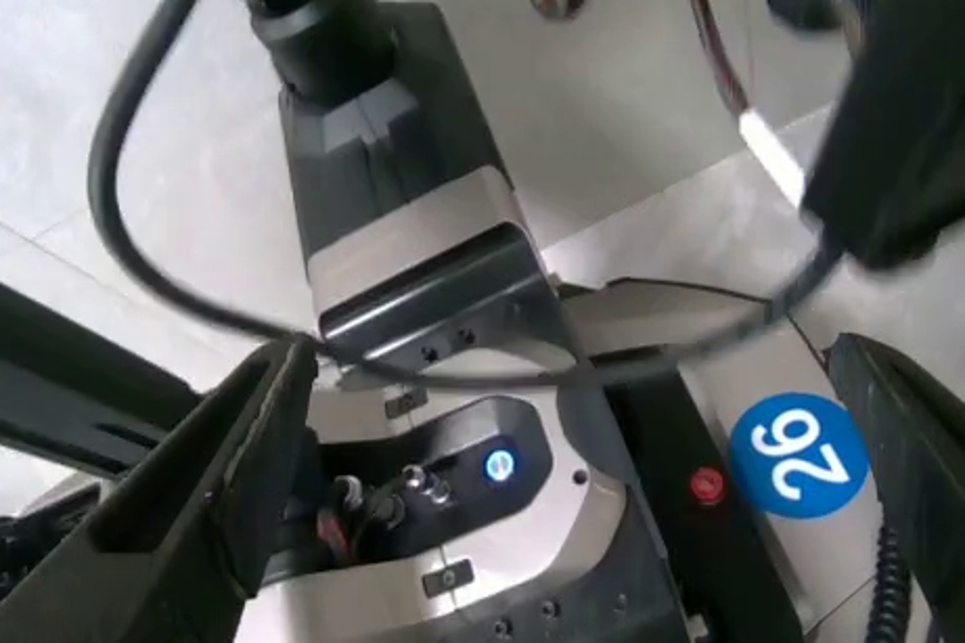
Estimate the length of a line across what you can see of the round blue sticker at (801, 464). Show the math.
Real size ~ 9.5 cm
Endpoints: (768, 399), (826, 513)
Size in pixels = sqrt((826 - 768)**2 + (513 - 399)**2) = 128 px
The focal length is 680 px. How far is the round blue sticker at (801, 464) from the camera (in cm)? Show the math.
Distance from the camera = focal length * real size / size in pixels = 680 * 9.5 / 128 = 50.5 cm
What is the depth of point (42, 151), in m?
0.631
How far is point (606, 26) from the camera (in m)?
0.715
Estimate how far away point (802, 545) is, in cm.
50.0
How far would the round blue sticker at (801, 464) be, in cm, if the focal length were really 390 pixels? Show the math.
Distance from the camera = focal length * real size / size in pixels = 390 * 9.5 / 128 = 28.9 cm
